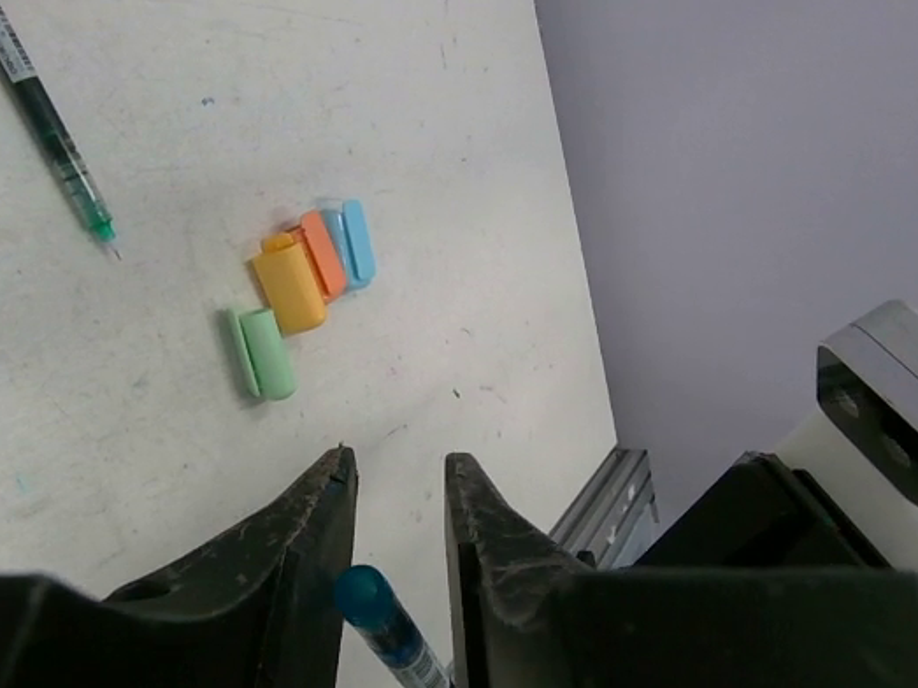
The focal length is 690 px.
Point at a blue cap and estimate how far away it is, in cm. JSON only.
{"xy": [364, 601], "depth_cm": 12.5}
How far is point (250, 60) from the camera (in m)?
0.322
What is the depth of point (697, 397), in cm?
71.1
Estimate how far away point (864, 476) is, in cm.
19.4
